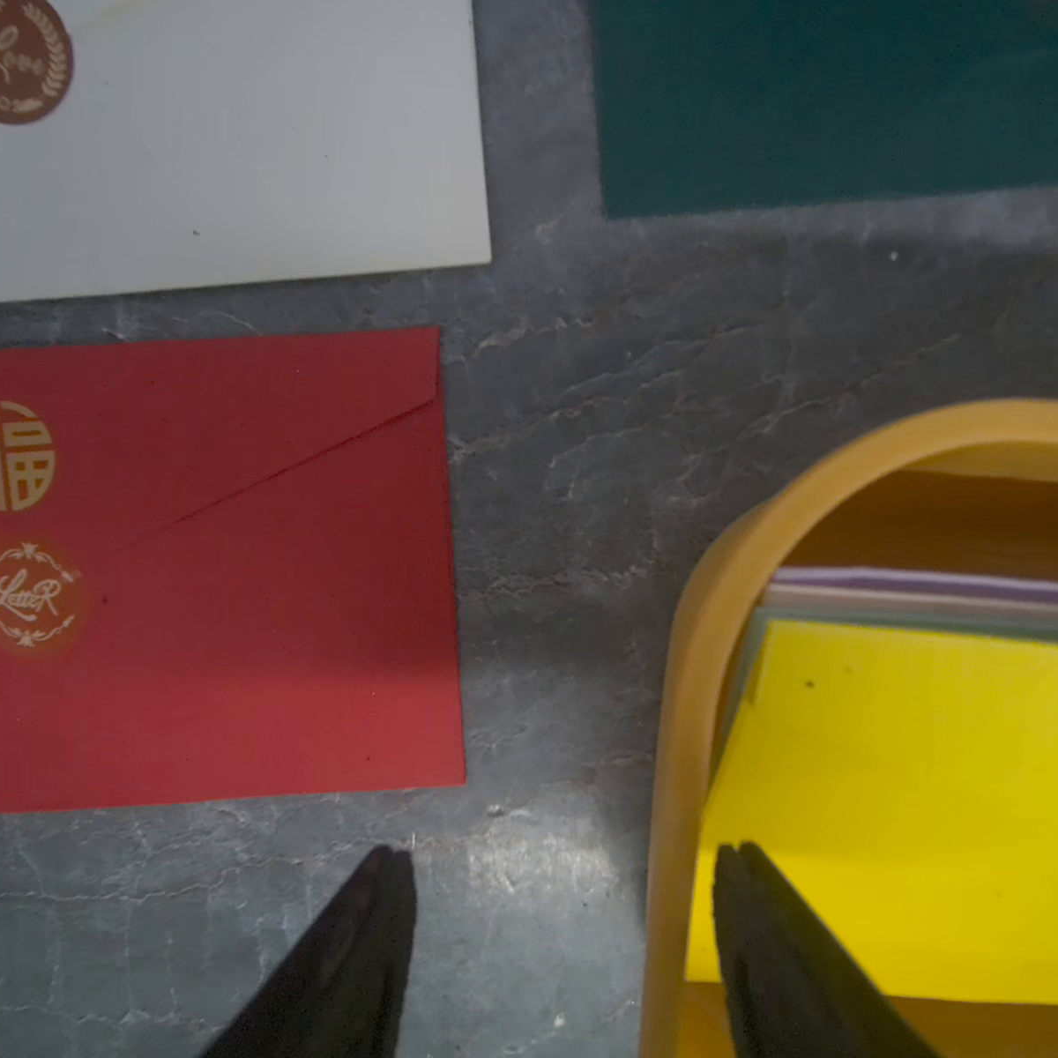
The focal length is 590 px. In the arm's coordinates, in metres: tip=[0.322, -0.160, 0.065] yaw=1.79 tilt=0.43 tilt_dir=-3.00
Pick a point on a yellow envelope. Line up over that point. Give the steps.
Yellow envelope: at (1050, 808)
Where the gripper would land: (553, 729)
Gap right in the image ≈ 0.089 m
Gap up in the image ≈ 0.003 m
Image right, in the arm's axes = (cos(yaw), sin(yaw)) = (cos(1.79), sin(1.79)) = (-0.217, 0.976)
Image up, in the arm's axes = (-sin(yaw), cos(yaw)) = (-0.976, -0.217)
Move = gap right × image right + gap up × image up = 0.089 × (-0.217, 0.976) + 0.003 × (-0.976, -0.217) = (-0.022, 0.086) m
New position = tip + move = (0.322, -0.160) + (-0.022, 0.086) = (0.300, -0.074) m
Length of the move = √((-0.022)² + 0.086²) = 0.089 m
Lined up before the move (within 0.02 m)? 0.089 ≥ 0.02, so no
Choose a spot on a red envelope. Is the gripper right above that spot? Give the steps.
Red envelope: at (86, 585)
Where the gripper would land: (553, 729)
Gap right in the image ≈ -0.118 m
Gap up in the image ≈ 0.036 m
Image right, in the arm's axes = (cos(yaw), sin(yaw)) = (cos(1.79), sin(1.79)) = (-0.217, 0.976)
Image up, in the arm's axes = (-sin(yaw), cos(yaw)) = (-0.976, -0.217)
Move = gap right × image right + gap up × image up = -0.118 × (-0.217, 0.976) + 0.036 × (-0.976, -0.217) = (-0.010, -0.123) m
New position = tip + move = (0.322, -0.160) + (-0.010, -0.123) = (0.312, -0.283) m
Length of the move = √((-0.010)² + (-0.123)²) = 0.123 m
Lined up (within 0.02 m)? 0.123 ≥ 0.02, so no
